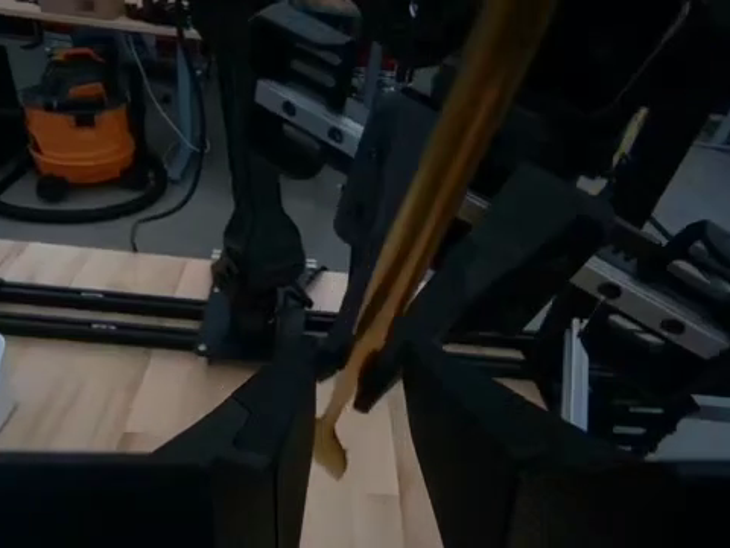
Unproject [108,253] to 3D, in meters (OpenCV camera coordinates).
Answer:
(-0.370, -0.030, 0.680)

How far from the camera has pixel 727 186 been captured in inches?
138.18

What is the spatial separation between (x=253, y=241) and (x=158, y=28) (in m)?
2.07

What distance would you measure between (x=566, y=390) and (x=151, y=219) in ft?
6.93

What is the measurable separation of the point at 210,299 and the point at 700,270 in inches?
21.46

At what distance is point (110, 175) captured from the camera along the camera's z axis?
229.1 cm

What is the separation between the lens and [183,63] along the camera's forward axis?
7.892 feet

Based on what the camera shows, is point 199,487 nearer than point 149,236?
Yes

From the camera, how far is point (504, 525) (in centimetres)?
6.5

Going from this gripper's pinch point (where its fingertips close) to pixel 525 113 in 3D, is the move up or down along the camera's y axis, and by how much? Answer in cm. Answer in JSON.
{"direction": "up", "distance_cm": 7.1}

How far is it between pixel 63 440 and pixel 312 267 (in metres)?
0.39

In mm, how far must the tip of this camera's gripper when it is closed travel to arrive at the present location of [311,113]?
106

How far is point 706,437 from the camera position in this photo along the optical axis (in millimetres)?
1646

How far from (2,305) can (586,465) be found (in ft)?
2.26

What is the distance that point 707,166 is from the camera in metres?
3.80

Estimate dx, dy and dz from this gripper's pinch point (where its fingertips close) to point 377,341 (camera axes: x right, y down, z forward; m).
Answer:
(0.002, -0.004, 0.010)

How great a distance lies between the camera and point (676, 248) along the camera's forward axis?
16.0cm

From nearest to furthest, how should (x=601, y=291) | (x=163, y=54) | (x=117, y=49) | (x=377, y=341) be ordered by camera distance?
(x=377, y=341), (x=601, y=291), (x=117, y=49), (x=163, y=54)

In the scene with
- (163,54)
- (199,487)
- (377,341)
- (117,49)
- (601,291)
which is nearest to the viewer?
(199,487)

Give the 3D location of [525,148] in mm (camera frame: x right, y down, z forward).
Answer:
(52, -41, 165)

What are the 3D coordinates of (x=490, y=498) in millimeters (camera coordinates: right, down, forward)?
(17, 31, 68)

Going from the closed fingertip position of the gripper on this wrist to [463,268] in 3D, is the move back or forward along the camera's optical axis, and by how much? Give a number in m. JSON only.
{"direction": "forward", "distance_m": 0.024}

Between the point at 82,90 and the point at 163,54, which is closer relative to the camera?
the point at 82,90

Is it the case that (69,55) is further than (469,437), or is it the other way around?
(69,55)

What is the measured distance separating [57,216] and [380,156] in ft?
7.89

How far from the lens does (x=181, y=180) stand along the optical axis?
2575mm

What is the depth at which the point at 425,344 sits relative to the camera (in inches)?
3.99
